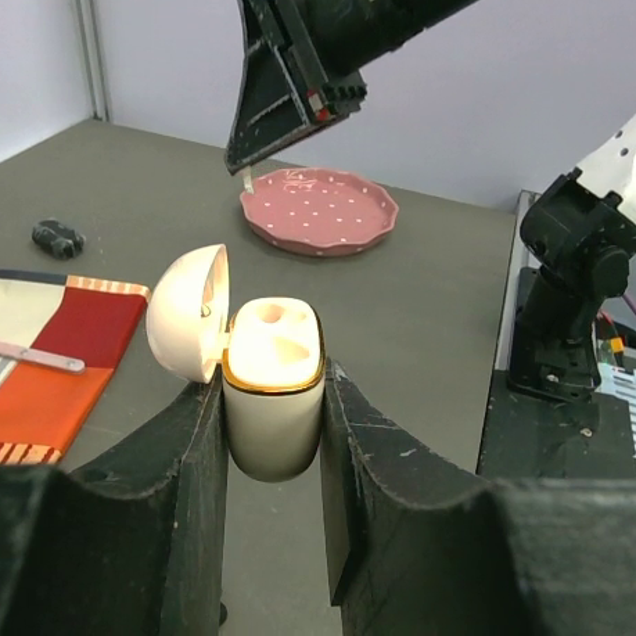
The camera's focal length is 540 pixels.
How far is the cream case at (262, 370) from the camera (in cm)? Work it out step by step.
Real size ≈ 5.1 cm
Endpoints: (177, 259), (318, 443)
Size in pixels = √((318 - 177)² + (443 - 259)²) = 232 px
Depth = focal length × real size / size in pixels = 540 × 5.1 / 232 = 11.9 cm
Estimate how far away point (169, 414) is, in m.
0.104
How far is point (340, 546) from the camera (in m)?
0.088
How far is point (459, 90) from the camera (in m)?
0.724
